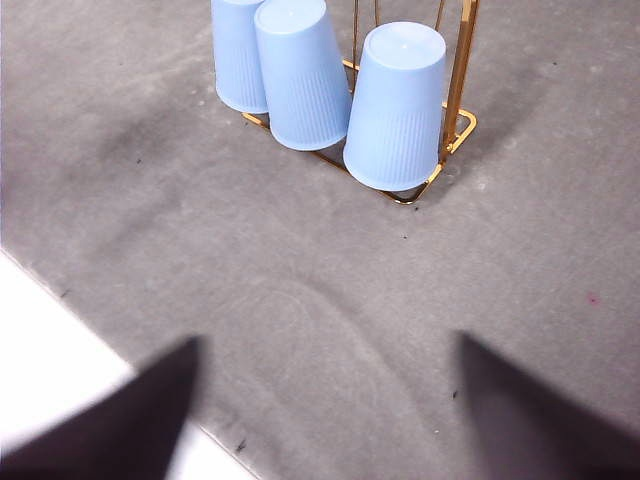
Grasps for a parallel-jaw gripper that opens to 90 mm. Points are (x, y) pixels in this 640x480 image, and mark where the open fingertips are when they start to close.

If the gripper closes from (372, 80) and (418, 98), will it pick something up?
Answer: No

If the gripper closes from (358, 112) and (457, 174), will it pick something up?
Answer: No

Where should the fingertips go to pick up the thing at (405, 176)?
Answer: [[346, 72], [453, 104]]

